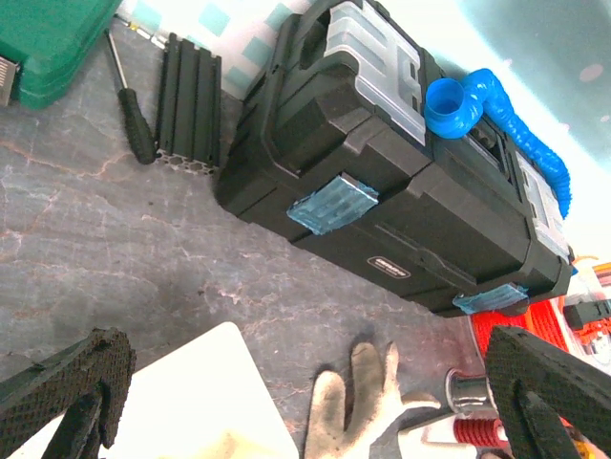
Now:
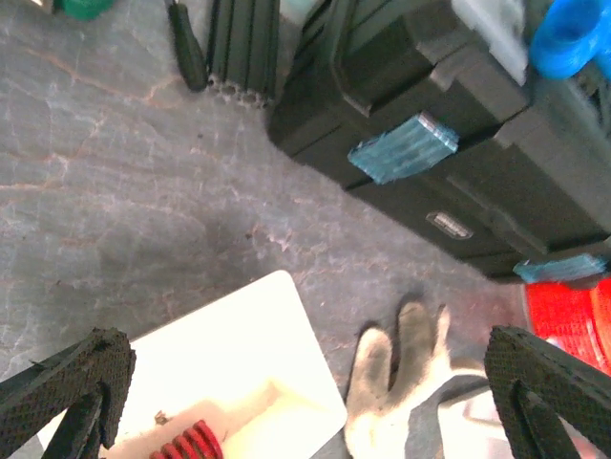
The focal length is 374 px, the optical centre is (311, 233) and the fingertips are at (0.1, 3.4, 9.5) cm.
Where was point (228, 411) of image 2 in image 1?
out of view
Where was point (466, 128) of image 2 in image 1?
[383, 183]
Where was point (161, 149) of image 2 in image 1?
[113, 218]
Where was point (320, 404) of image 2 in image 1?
[274, 451]
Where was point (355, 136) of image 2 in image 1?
[290, 195]
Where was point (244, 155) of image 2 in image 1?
[194, 218]
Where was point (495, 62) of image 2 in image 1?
[398, 129]
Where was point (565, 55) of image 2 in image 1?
[451, 122]
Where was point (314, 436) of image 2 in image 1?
out of view
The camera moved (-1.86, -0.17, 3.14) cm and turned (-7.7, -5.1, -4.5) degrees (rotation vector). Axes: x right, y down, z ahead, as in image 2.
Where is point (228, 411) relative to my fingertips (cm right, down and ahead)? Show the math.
Same point in image 1: out of view, so can't triangulate
Estimated depth ≈ 27.0 cm
Right of the camera = (x - centre x) * depth / focal length = (228 - 311) * 27.0 / 374 = -6.0 cm
Down from the camera = (y - centre y) * depth / focal length = (411 - 233) * 27.0 / 374 = 12.9 cm
From the fingertips = (right, down, depth) - fingertips = (-6.0, 12.9, 27.0) - (0.1, 3.4, 9.5) = (-6.1, 9.5, 17.5) cm
Would the fingertips close on that exact spot? no
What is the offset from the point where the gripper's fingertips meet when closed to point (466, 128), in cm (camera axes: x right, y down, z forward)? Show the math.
Same point in image 1: (383, 183)
Lens distortion: small
With the camera's turn undone = (383, 183) rotated by (7.7, 5.1, 4.5) degrees = (427, 136)
Disparity in x = 427 - 466 = -39 px
Pixels from centre = 427 - 311 = 116 px
Depth = (focal length * move right - pixels from centre * move ahead) / disparity = (374 * (-1.86) - 116 * 3.14) / (-39) = (-695.64 - 364.24) / (-39) = -1059.88 / (-39) = 27.2 cm
Right of the camera = (x - centre x) * depth / focal length = (466 - 311) * 27.2 / 374 = 11.3 cm
Down from the camera = (y - centre y) * depth / focal length = (128 - 233) * 27.2 / 374 = -7.6 cm
From the fingertips = (right, down, depth) - fingertips = (11.3, -7.6, 27.2) - (0.1, 3.4, 9.5) = (11.2, -11.0, 17.7) cm
Would the fingertips close on that exact spot? no
